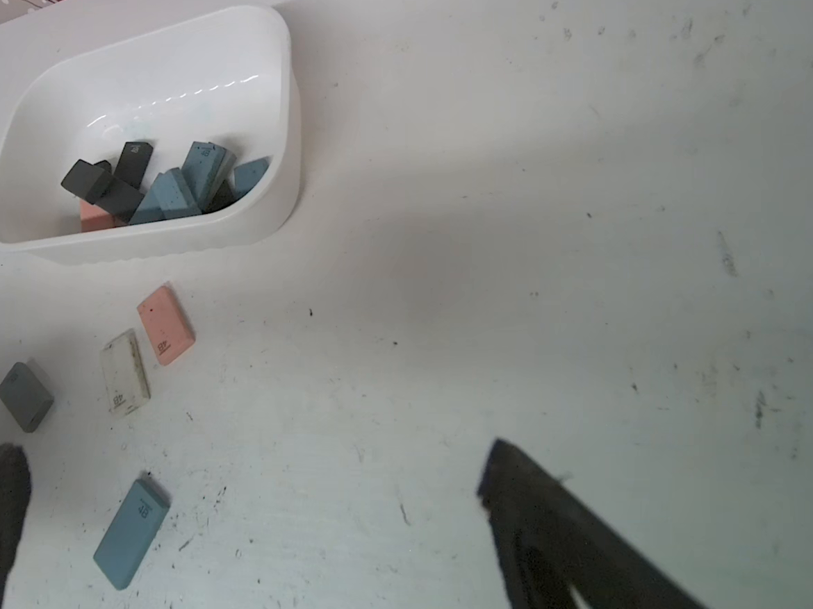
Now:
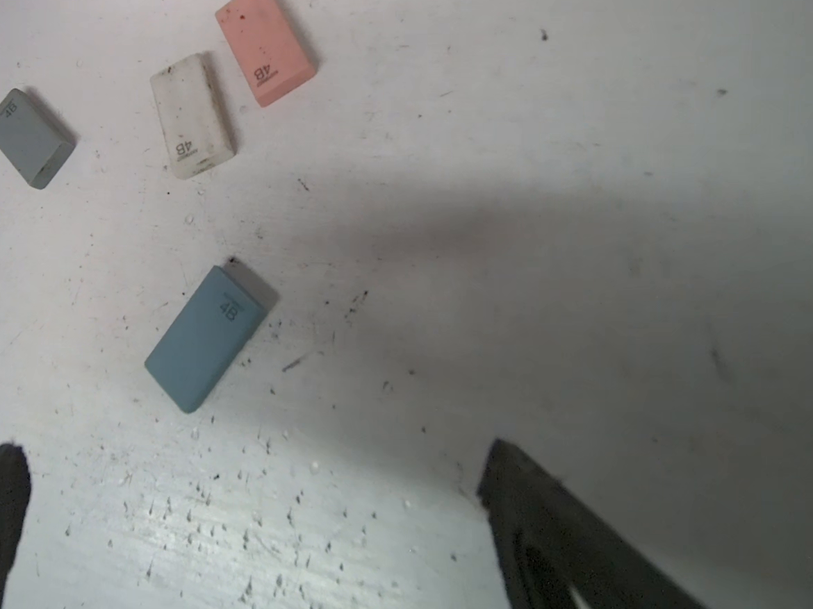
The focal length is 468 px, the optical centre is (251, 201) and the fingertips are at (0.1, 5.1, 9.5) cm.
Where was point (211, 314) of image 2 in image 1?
[133, 515]
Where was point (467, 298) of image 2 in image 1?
[279, 485]
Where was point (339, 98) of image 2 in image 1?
[207, 357]
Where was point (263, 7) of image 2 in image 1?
[163, 303]
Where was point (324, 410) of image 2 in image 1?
[203, 575]
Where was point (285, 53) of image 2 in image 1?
[174, 332]
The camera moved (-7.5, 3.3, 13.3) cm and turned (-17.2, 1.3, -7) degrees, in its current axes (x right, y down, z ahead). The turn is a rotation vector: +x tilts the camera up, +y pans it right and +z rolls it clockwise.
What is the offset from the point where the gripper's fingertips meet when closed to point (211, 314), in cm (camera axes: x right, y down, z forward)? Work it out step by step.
Same point in image 1: (133, 515)
Lens distortion: small
Without the rotation = (133, 515) rotated by (17.2, -1.3, 7) degrees = (113, 328)
Disparity in x = 113 - 211 = -98 px
Pixels from centre = 113 - 251 = -138 px
Depth = (focal length * move right - pixels from centre * move ahead) / disparity = (468 * (-7.5) - (-138) * 13.3) / (-98) = (-3510 - (-1835.4)) / (-98) = -1674.6 / (-98) = 17.1 cm
Right of the camera ~ -1.5 cm
Down from the camera ~ 3.8 cm
From the fingertips = (right, down, depth) - fingertips = (-1.5, 3.8, 17.1) - (0.1, 5.1, 9.5) = (-1.6, -1.3, 7.6) cm
Between the fingers? no
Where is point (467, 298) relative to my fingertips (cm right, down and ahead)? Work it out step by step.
Same point in image 1: (279, 485)
Lens distortion: small
Without the rotation = (279, 485) rotated by (17.2, -1.3, 7) degrees = (243, 319)
Disparity in x = 243 - 467 = -224 px
Pixels from centre = 243 - 251 = -8 px
Depth = (focal length * move right - pixels from centre * move ahead) / disparity = (468 * (-7.5) - (-8) * 13.3) / (-224) = (-3510 - (-106.4)) / (-224) = -3403.6 / (-224) = 15.2 cm
Right of the camera ~ 7.0 cm
Down from the camera ~ 2.9 cm
From the fingertips = (right, down, depth) - fingertips = (7.0, 2.9, 15.2) - (0.1, 5.1, 9.5) = (6.9, -2.2, 5.7) cm
Between the fingers? no
